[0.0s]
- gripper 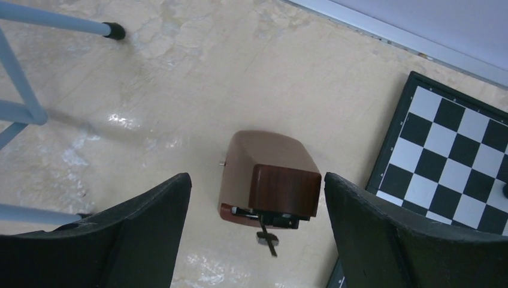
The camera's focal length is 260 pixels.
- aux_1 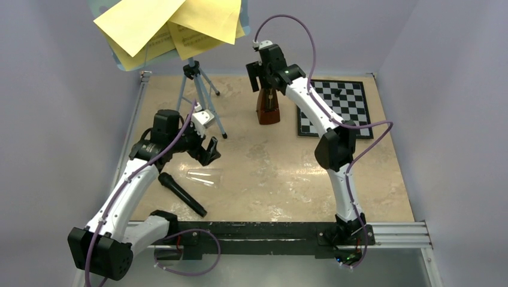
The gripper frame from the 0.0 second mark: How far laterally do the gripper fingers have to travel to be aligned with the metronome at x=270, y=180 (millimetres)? 8 right
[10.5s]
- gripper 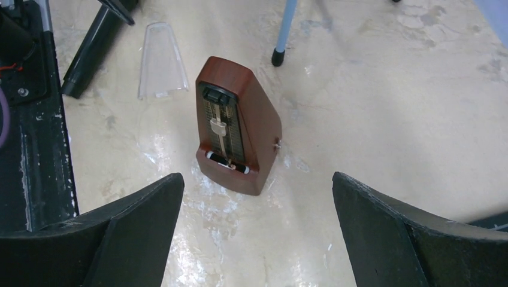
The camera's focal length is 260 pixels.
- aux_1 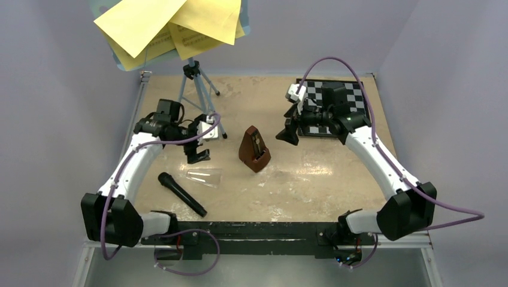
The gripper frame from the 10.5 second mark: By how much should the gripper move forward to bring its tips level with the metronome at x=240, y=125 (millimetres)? 87
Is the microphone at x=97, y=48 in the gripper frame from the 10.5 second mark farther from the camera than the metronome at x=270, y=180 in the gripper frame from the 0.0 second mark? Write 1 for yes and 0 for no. 1
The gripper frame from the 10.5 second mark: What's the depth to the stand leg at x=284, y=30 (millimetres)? 368
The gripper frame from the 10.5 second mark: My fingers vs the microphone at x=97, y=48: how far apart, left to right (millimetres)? 259 left
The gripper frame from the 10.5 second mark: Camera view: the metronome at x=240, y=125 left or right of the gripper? left
